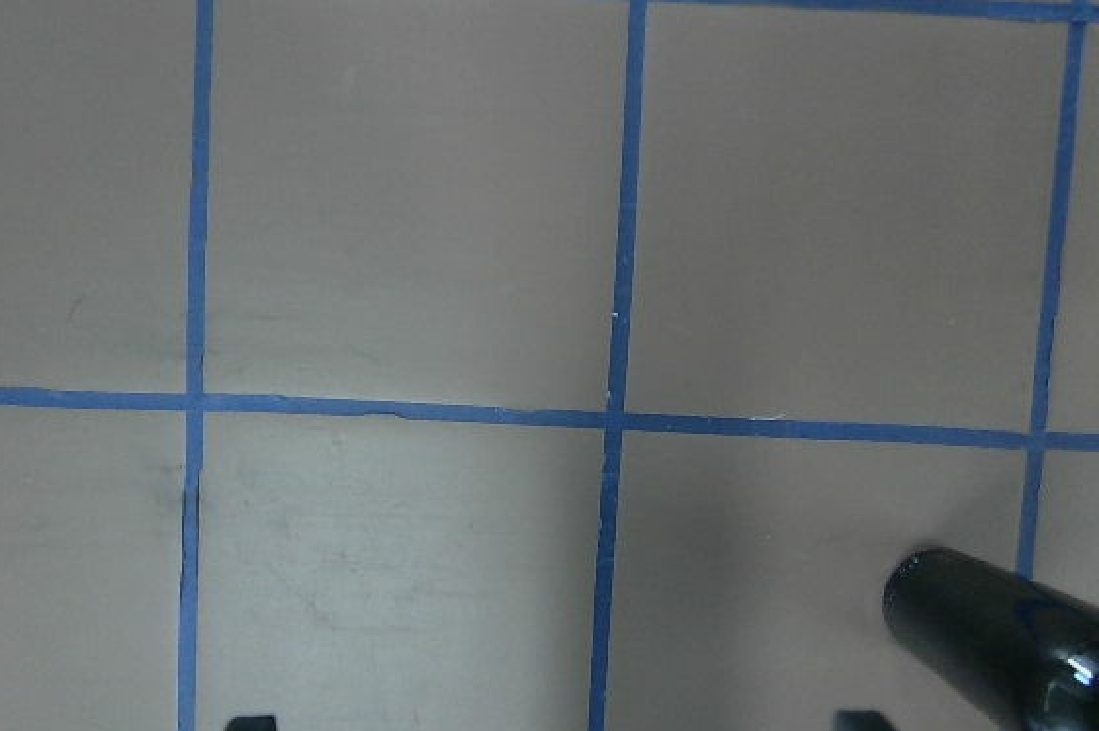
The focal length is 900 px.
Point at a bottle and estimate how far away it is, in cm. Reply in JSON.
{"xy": [1013, 642], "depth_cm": 40.1}
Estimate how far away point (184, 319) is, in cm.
51.6
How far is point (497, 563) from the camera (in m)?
0.525
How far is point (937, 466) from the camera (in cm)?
51.8
